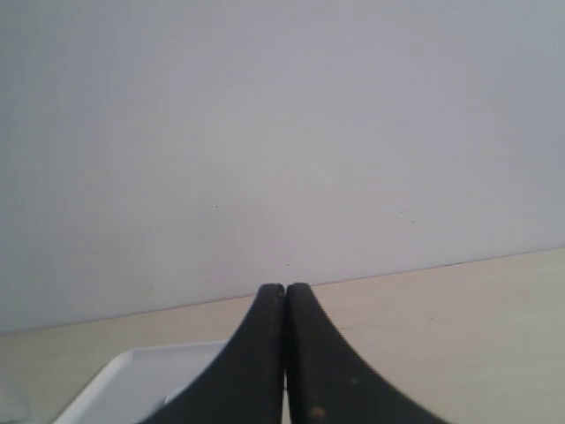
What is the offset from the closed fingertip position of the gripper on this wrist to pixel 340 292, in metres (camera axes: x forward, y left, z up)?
(0.541, -0.088, -0.114)

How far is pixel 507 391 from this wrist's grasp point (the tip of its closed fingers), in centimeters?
38.9

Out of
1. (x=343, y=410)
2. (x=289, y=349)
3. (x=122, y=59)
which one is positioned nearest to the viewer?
(x=343, y=410)

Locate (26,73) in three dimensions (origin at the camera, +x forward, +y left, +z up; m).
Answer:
(0.635, 0.368, 0.176)

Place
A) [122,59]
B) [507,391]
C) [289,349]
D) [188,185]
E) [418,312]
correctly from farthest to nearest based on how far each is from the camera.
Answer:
1. [188,185]
2. [122,59]
3. [418,312]
4. [507,391]
5. [289,349]

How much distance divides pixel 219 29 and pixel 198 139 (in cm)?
15.5

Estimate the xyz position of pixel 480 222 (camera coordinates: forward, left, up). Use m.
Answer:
(0.644, -0.293, -0.039)

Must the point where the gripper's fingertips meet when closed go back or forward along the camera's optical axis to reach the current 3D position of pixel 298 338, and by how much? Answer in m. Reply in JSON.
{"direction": "back", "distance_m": 0.033}

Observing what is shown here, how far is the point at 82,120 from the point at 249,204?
0.906ft

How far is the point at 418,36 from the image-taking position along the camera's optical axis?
0.57 meters

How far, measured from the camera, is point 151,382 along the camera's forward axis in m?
0.56

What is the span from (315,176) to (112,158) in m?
0.31

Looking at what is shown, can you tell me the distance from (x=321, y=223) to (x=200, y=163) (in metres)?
0.20

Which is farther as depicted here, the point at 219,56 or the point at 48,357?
the point at 48,357

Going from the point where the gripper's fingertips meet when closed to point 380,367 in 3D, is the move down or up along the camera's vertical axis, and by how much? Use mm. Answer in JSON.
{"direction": "down", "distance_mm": 156}

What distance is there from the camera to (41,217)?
0.71 meters

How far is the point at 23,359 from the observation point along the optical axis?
0.69 m

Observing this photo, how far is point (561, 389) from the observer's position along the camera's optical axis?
1.306 feet

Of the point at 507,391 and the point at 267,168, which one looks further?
the point at 267,168

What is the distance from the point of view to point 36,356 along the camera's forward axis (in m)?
0.69

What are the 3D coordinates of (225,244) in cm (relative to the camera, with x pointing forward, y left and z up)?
(69.5, 8.9, -7.8)

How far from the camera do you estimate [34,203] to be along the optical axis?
70.4 cm

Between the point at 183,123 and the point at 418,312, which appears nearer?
the point at 418,312

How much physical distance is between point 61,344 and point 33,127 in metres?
0.35

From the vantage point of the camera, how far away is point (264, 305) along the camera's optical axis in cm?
10.1

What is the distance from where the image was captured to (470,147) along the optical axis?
0.61 m

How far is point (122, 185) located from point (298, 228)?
28.2 centimetres
